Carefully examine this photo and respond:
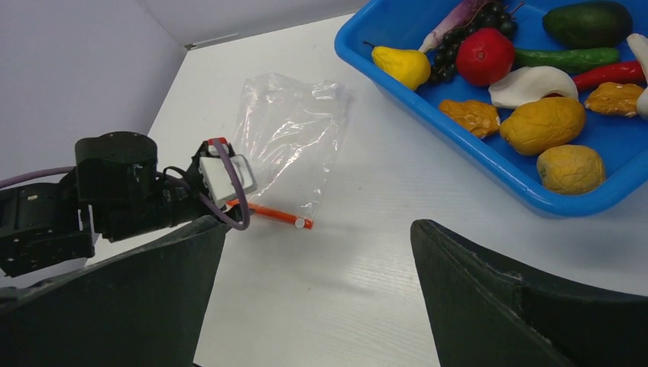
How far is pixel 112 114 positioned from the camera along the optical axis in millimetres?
807

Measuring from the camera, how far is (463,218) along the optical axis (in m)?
0.417

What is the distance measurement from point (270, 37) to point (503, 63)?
53.2 centimetres

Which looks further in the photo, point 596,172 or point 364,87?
point 364,87

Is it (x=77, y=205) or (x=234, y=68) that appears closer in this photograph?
(x=77, y=205)

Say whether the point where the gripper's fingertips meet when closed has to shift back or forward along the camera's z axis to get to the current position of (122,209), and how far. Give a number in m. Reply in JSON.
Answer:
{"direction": "forward", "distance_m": 0.189}

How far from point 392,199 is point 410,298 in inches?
5.37

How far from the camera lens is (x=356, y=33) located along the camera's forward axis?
481mm

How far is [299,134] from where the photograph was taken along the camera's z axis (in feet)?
1.980

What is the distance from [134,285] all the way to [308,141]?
51.8 centimetres

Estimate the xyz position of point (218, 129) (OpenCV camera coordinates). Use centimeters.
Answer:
(-22.4, -11.4, 71.6)

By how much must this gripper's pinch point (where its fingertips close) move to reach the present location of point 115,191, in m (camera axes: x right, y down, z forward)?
(-0.199, -0.009, 0.171)

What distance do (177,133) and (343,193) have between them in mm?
481

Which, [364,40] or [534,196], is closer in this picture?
[534,196]

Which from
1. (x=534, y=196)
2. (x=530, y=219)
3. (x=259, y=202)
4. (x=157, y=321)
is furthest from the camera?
(x=259, y=202)

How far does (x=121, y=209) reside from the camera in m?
0.338

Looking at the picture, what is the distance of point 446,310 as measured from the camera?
0.353ft

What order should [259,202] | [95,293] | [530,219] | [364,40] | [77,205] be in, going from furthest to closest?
[259,202], [364,40], [530,219], [77,205], [95,293]

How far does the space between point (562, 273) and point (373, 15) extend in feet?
1.335

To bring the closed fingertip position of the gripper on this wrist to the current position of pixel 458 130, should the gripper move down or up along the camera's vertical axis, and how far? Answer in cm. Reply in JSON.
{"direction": "up", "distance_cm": 7.1}

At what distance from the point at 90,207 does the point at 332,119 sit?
0.383m

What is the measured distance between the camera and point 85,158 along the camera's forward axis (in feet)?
0.969

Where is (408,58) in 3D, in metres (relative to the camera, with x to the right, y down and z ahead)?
(0.126, -0.179, 0.476)

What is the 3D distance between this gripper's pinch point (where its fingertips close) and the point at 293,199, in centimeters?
40.2

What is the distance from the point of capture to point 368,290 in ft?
1.421

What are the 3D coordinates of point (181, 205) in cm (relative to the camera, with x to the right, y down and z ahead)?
(-16.3, 2.7, 38.4)

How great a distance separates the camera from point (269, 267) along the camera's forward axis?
0.515 metres
